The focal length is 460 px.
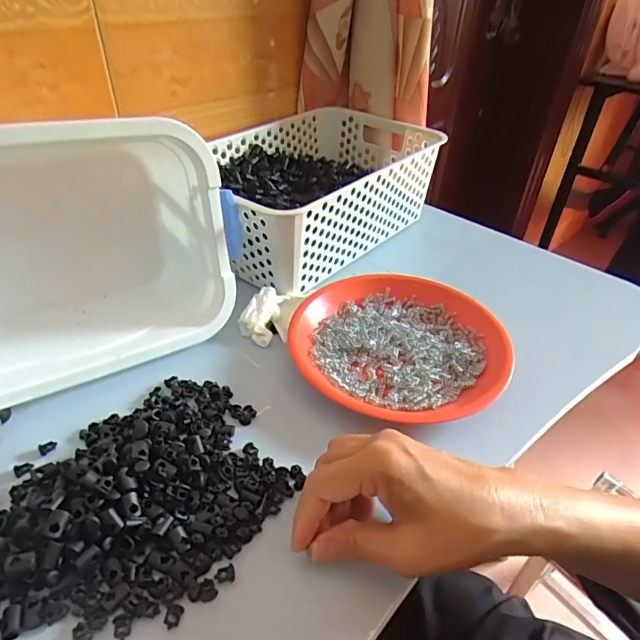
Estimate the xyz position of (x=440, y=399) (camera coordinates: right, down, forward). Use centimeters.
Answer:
(9.9, 6.6, 38.2)

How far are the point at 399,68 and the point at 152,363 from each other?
48.5 centimetres

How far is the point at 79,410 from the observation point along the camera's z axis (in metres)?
0.37

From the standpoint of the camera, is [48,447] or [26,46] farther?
[26,46]

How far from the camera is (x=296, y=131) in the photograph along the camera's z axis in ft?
2.08

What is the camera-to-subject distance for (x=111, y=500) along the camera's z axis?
28.4 centimetres

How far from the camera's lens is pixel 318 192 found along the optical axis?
1.773 ft

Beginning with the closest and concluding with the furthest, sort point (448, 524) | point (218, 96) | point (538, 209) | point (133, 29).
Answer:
point (448, 524), point (133, 29), point (218, 96), point (538, 209)

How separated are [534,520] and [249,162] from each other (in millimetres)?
480

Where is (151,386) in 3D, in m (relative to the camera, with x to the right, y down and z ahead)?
(-0.144, 0.056, 0.393)

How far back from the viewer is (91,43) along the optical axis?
1.422 ft

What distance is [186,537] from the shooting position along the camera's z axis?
0.28m

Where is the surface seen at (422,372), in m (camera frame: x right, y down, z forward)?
(0.090, 0.046, 0.404)

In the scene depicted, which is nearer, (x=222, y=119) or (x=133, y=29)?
(x=133, y=29)

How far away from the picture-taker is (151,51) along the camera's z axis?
0.47 meters

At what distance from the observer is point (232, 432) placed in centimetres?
35.5

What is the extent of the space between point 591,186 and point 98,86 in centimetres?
153.5

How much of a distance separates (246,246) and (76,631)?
1.101 feet

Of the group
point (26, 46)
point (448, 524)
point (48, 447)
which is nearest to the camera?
point (448, 524)

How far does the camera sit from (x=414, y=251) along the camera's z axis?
23.27 inches

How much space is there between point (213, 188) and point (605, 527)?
369 millimetres

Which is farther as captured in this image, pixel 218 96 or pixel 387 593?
pixel 218 96

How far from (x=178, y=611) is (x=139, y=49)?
494mm
